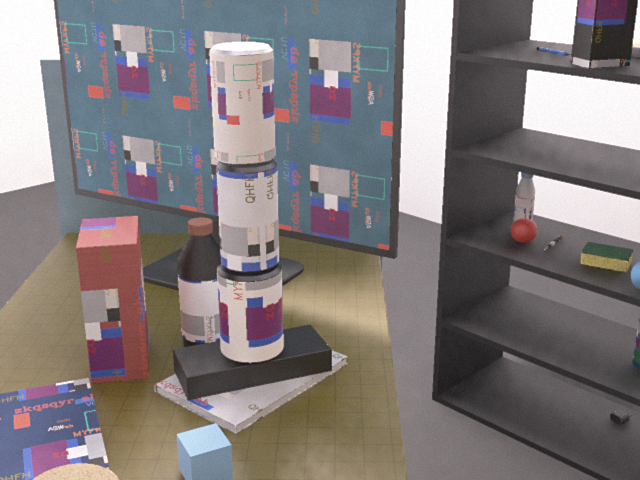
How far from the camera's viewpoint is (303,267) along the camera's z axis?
1307 millimetres

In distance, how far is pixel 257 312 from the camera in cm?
93.1

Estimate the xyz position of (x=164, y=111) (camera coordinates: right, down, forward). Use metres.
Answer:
(-0.234, -0.193, 1.252)

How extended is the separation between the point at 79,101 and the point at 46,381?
51.5cm

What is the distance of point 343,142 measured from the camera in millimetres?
1115

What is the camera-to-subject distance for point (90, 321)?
3.171ft

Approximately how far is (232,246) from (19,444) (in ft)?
0.992

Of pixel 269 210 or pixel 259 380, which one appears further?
pixel 259 380

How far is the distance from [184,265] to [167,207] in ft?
0.989

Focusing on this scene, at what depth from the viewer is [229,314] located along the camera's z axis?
3.076 ft

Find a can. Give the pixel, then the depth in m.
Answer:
(243, 103), 0.856 m

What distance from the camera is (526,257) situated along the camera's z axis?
74.85 inches

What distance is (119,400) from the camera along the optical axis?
3.157ft

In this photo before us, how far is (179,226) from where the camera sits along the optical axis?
147.0cm

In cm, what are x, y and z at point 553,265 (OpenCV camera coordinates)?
(52.1, 5.7, 185.7)

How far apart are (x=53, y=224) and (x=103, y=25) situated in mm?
2348

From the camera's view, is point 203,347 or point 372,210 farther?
point 372,210

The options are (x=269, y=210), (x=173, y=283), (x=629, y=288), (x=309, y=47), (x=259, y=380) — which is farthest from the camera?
(x=629, y=288)
